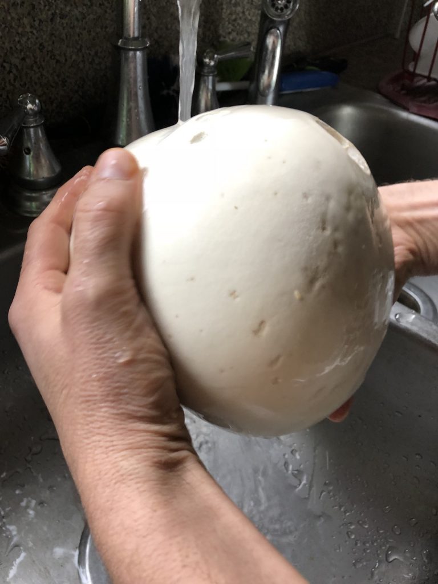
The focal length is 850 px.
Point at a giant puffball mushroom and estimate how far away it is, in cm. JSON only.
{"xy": [264, 264], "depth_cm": 50.9}
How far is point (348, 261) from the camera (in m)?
0.522
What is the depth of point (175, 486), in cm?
51.6
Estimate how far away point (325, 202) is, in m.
0.520
